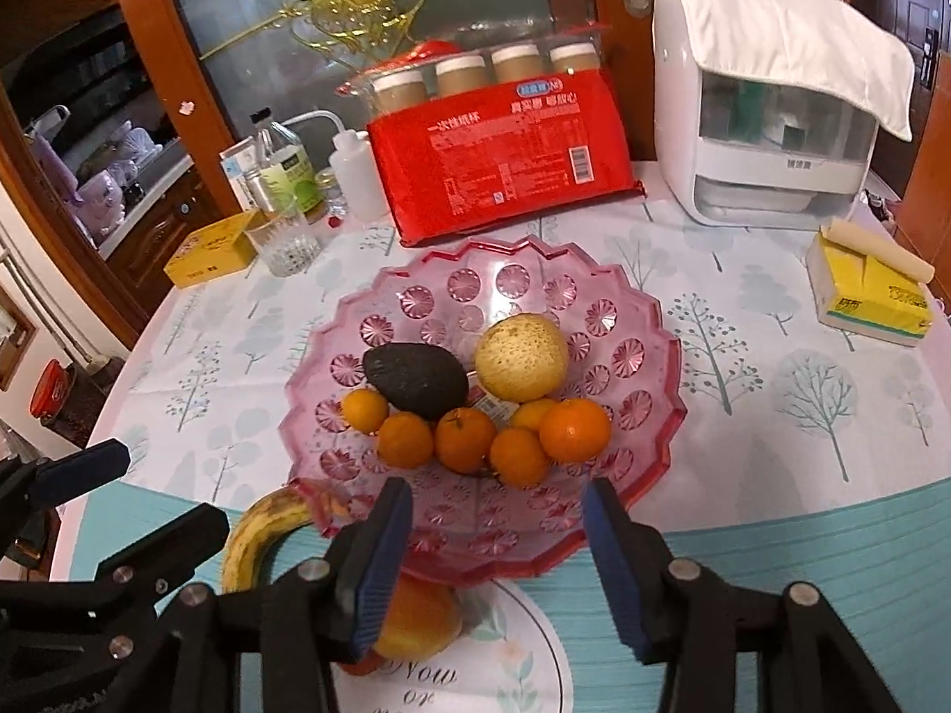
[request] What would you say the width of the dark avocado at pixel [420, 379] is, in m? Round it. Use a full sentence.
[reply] The physical width of the dark avocado at pixel [420, 379] comes out to 0.05 metres.
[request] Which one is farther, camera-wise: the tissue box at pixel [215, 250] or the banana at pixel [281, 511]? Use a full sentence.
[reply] Between the banana at pixel [281, 511] and the tissue box at pixel [215, 250], the one that lies farther from the camera is the tissue box.
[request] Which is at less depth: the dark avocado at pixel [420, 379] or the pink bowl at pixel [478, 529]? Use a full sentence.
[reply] Of the dark avocado at pixel [420, 379] and the pink bowl at pixel [478, 529], nearest the camera position is the pink bowl.
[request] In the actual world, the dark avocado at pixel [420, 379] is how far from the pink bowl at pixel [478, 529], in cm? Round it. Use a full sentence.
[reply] The estimated distance from the pink bowl at pixel [478, 529] to the dark avocado at pixel [420, 379] is 11 centimetres.
